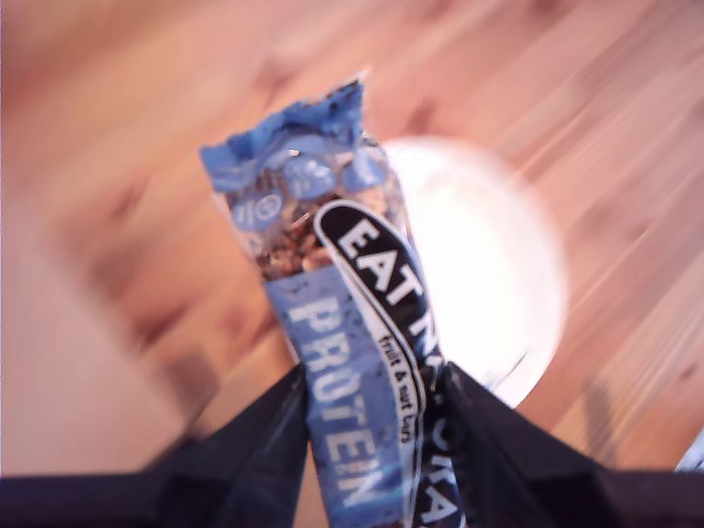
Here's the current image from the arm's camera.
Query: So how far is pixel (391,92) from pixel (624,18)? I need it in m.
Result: 0.25 m
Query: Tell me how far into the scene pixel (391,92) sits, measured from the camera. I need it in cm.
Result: 41 cm
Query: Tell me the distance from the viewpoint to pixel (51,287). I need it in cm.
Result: 33 cm
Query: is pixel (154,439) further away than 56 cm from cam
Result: No
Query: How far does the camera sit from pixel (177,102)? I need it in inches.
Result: 15 in
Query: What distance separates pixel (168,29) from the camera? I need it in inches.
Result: 15 in
